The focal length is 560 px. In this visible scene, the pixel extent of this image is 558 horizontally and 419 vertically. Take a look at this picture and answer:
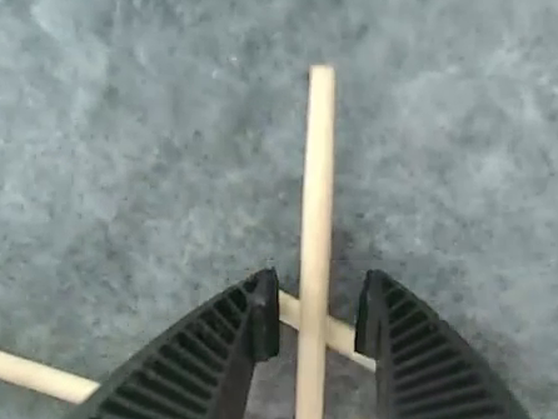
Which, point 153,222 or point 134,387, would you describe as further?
point 153,222

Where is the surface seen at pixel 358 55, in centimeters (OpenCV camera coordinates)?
(1.6, -3.2, 11.5)

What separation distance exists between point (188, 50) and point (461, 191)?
0.065 metres

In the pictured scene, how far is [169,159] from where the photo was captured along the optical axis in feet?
0.411

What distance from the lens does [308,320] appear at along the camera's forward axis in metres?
0.122

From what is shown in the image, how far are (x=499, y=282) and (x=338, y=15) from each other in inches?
2.57

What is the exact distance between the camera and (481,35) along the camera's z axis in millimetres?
111

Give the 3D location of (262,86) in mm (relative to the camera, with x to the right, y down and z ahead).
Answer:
(-4, -26, 120)

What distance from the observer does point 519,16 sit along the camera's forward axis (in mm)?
109

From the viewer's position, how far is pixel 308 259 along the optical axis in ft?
0.397

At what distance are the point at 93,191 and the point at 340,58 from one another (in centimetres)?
6.2

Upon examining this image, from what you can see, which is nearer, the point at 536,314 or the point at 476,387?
the point at 476,387

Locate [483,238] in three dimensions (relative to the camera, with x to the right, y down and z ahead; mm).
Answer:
(43, 6, 116)

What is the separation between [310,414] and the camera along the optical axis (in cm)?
12.3

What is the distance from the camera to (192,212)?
126 mm

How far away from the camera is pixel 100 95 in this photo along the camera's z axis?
0.126 meters

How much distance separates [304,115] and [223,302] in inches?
1.66

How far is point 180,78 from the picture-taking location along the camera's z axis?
12.3cm

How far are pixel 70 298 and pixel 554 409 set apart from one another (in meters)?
0.110

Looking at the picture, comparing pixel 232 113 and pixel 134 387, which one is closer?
pixel 134 387
